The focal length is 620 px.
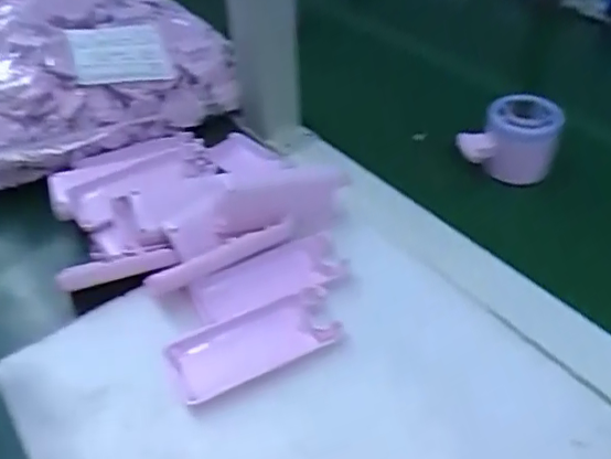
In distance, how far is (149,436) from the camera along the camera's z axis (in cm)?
34.8

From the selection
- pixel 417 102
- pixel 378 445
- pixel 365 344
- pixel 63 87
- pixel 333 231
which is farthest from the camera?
pixel 417 102

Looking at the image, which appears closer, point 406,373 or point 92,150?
point 406,373

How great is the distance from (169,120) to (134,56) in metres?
0.062

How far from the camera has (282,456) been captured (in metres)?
0.336

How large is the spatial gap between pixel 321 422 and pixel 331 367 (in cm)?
3.5

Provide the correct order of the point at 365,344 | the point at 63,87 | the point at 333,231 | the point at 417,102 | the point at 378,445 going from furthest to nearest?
1. the point at 417,102
2. the point at 63,87
3. the point at 333,231
4. the point at 365,344
5. the point at 378,445

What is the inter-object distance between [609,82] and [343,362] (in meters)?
0.559

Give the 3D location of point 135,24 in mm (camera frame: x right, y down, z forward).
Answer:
(-138, -165, 498)

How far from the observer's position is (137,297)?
41.4cm

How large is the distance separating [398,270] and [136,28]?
0.293 metres

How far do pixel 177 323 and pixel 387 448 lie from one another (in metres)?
0.149

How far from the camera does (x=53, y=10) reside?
0.504m

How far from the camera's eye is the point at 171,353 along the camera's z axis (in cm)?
36.8

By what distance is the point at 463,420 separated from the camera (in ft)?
1.168

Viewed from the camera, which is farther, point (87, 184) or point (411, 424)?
point (87, 184)

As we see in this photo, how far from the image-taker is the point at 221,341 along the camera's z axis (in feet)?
1.237

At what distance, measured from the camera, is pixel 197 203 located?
0.431 m

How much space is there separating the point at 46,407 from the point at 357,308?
19.7cm

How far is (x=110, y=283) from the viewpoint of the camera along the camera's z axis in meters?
0.422

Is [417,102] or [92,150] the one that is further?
[417,102]

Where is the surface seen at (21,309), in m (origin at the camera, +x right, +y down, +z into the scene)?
(-0.206, 0.058, 0.447)

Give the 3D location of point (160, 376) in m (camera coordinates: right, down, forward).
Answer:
(-0.087, 0.088, 0.369)
